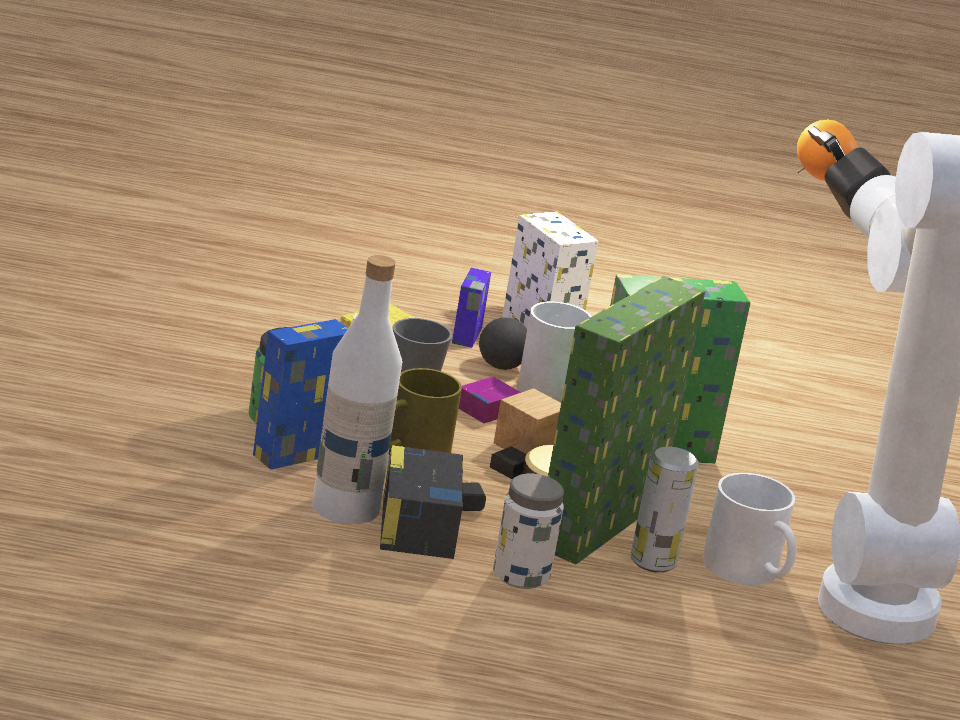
Operator: quick q: the spot at (367, 507) under 5 meters from the cam?
Robot: Yes.
Operator: What distance is the charger near (473, 497) from the camera at in m? Answer in a sentence.
Robot: The depth is 2.68 meters.
Operator: Distance from camera to the box near (471, 307): does it exceed 1 meter?
Robot: Yes.
Operator: For the spot at (567, 126) and the spot at (378, 422), whose distance to the camera is larger? Answer in a sentence.
Robot: I'd go with the spot at (567, 126).
Operator: The jar near (529, 531) — depth in m? Answer in a sentence.
Robot: That's 2.51 meters.
Operator: Distance of the spot at (871, 545) from the lens in m? Tell me briefly.
Robot: About 2.52 meters.
